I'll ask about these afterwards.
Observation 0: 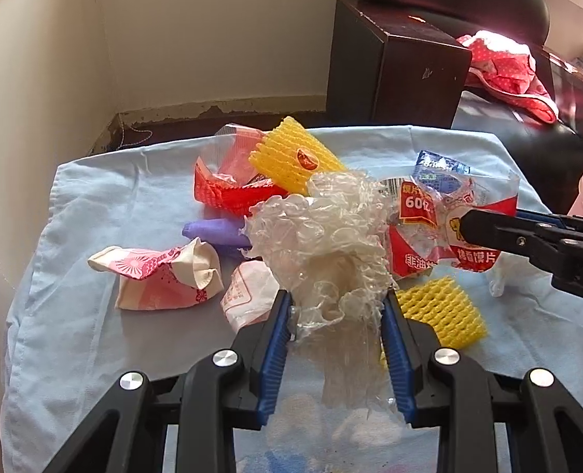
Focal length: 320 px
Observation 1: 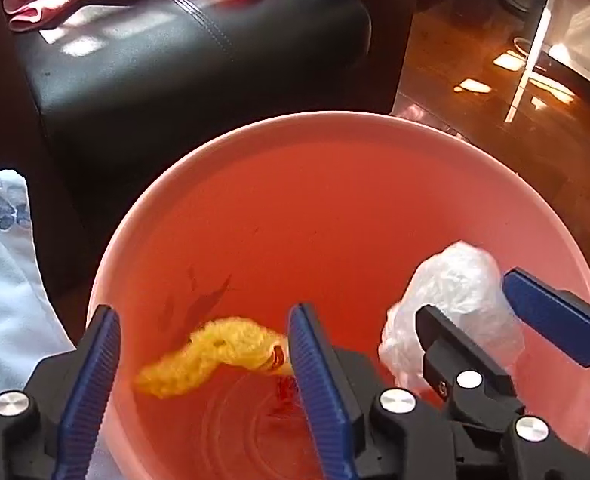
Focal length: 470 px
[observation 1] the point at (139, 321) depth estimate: 20.0 centimeters
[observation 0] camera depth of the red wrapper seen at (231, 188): 23.4 centimeters
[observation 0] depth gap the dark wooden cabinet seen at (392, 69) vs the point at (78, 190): 24.7 centimeters
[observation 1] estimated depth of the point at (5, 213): 24.5 centimeters
